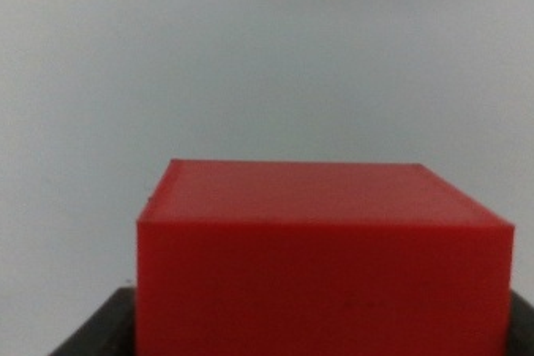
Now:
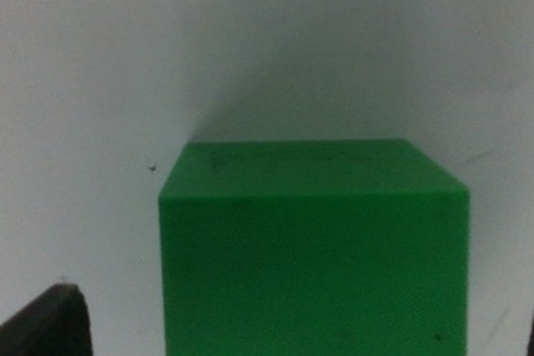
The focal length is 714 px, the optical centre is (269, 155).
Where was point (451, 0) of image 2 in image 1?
out of view
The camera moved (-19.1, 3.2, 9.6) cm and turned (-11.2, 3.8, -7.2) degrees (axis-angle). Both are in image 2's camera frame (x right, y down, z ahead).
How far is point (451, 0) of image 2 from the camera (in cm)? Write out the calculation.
In image 1: out of view, so can't triangulate
Estimated depth ≈ 15.5 cm
